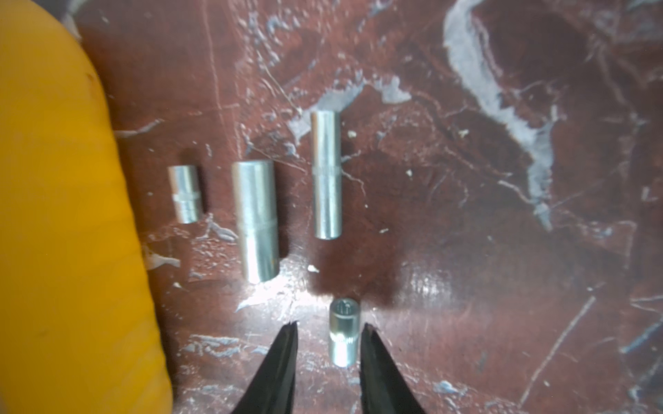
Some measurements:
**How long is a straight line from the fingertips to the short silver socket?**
approx 1.1 centimetres

